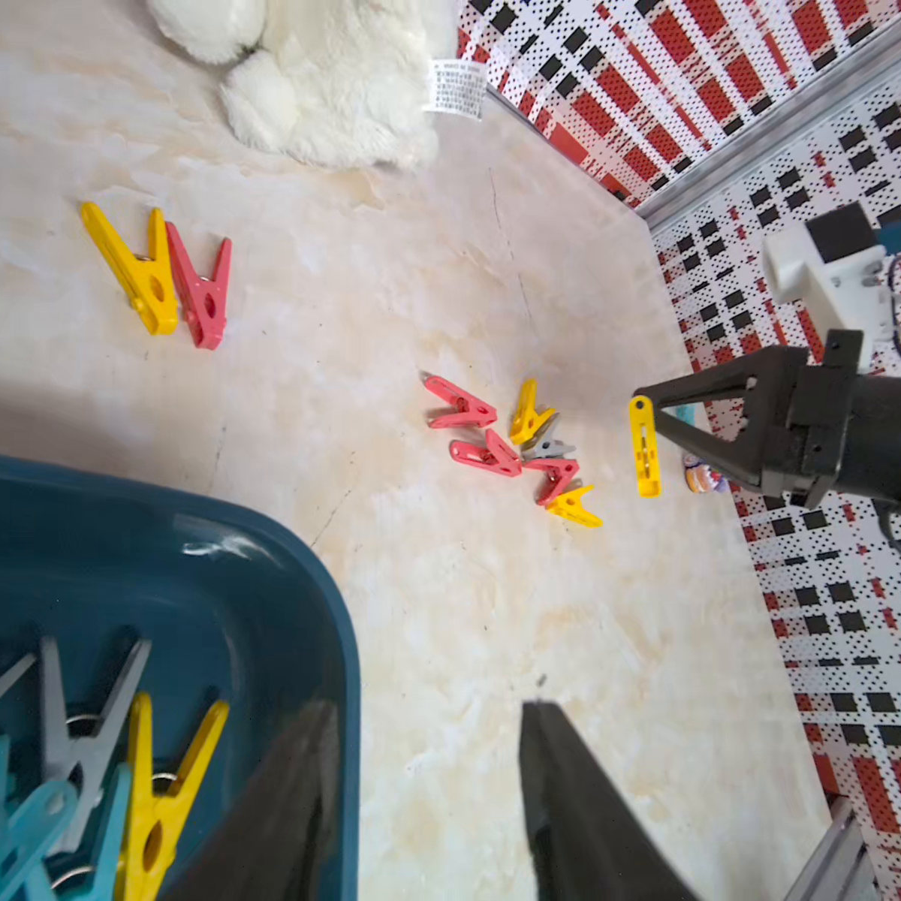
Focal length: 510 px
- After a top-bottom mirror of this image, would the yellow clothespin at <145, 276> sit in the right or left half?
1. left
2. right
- 1. left
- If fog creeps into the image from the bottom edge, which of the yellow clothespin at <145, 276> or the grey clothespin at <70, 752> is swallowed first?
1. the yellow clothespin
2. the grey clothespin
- 2. the grey clothespin
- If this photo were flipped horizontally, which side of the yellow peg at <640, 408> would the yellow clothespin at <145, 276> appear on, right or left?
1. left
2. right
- 2. right
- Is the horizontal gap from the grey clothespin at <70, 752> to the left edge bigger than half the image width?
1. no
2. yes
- 1. no
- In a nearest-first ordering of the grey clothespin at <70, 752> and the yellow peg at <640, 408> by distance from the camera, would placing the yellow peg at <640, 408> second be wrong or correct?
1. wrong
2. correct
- 2. correct
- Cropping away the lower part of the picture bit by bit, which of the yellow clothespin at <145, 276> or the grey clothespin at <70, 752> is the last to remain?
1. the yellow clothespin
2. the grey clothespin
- 1. the yellow clothespin
